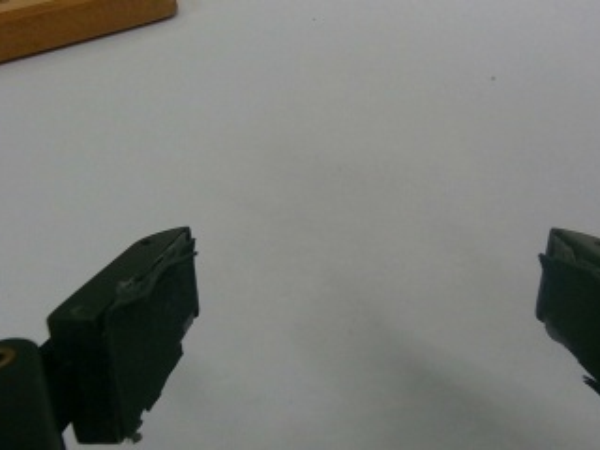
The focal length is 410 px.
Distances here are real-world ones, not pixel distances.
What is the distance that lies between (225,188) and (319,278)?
0.192 feet

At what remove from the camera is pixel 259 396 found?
0.424 ft

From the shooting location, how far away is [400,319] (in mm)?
140

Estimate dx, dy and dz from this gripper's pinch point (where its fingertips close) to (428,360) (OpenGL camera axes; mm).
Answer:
(25, -39, -20)

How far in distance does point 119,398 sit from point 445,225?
0.429 feet

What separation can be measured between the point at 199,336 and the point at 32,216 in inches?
3.58

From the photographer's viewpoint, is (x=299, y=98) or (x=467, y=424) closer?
(x=467, y=424)

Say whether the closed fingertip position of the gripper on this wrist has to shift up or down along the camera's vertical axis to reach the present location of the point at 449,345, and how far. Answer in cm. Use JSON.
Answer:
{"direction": "down", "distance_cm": 3.4}

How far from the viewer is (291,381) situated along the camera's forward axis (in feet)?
0.43

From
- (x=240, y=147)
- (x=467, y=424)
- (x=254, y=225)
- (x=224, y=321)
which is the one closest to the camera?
(x=467, y=424)

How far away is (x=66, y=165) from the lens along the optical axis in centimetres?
18.9

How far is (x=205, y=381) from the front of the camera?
0.13 meters

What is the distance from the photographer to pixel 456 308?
0.14 meters

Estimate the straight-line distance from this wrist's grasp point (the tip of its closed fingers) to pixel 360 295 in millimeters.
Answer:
40

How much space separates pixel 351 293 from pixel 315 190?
49mm

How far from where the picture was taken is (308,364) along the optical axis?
0.438 ft

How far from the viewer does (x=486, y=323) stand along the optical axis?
137 millimetres

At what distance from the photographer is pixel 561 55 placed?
22.0 centimetres

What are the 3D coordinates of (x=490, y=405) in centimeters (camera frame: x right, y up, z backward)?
(6.0, -5.7, -12.3)

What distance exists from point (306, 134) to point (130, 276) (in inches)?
5.27

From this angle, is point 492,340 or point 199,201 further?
point 199,201

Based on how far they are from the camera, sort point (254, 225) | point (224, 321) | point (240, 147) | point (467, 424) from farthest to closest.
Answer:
point (240, 147)
point (254, 225)
point (224, 321)
point (467, 424)

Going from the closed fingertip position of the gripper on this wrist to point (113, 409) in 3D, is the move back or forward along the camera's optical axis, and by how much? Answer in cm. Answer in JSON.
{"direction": "back", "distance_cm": 4.5}

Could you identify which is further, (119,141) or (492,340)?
(119,141)

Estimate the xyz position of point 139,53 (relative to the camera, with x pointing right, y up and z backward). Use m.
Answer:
(-0.089, 0.096, -0.233)

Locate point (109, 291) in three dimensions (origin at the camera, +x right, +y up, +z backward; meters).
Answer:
(-0.031, -0.011, -0.069)
